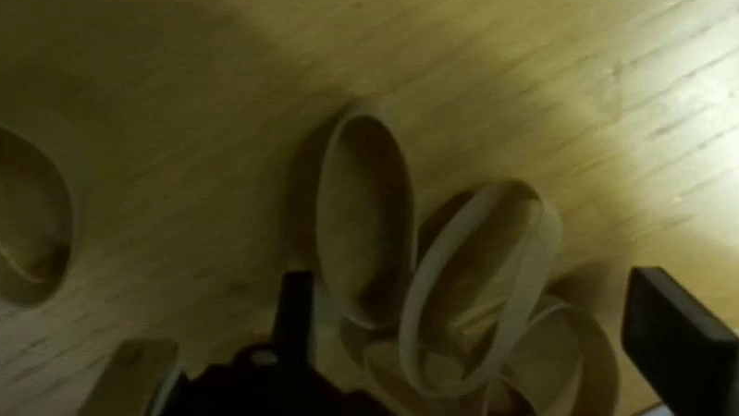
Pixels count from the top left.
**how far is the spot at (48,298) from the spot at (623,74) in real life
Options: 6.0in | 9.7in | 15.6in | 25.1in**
6.0in

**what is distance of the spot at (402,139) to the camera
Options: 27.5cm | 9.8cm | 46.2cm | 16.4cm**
16.4cm

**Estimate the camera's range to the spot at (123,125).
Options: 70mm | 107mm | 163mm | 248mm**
163mm

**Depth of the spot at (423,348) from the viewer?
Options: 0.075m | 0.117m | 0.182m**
0.182m

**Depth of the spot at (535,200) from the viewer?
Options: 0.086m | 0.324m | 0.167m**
0.167m

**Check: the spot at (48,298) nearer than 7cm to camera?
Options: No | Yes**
No

